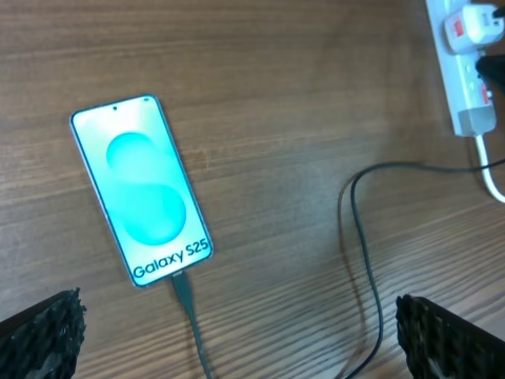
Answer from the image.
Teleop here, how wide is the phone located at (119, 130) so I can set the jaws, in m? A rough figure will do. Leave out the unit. 0.07
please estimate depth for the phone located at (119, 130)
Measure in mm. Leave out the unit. 270
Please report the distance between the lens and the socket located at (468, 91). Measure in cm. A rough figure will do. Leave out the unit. 42
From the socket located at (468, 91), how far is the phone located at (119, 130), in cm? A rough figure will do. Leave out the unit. 41
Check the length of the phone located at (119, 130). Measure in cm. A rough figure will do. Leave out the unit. 14
